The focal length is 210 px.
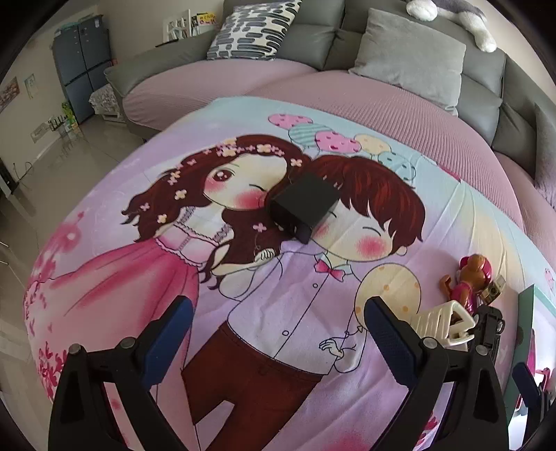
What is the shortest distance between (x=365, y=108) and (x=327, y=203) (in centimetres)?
34.3

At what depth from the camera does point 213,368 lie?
12.4cm

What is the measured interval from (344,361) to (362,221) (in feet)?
0.407

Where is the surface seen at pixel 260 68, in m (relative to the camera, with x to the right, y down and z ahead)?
(-0.057, -0.601, 0.572)

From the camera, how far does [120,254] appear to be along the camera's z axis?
16.6 centimetres

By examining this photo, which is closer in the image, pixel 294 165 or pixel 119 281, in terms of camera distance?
pixel 119 281

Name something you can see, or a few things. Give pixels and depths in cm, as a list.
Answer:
- cartoon-printed cloth (243,312): 14.7 cm
- black box (304,205): 16.8 cm

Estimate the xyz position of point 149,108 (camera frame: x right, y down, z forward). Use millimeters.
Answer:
(-508, -522, 618)

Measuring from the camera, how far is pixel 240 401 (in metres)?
0.112

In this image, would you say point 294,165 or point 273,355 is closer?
point 273,355

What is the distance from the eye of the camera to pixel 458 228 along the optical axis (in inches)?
7.30

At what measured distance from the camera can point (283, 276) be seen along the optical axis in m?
0.165

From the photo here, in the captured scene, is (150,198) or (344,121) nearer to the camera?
(150,198)

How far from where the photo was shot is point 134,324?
0.132 meters

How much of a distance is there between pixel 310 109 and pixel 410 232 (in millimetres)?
280

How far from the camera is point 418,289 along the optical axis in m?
0.154

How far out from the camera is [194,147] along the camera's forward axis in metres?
0.245

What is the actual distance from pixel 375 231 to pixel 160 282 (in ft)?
0.637
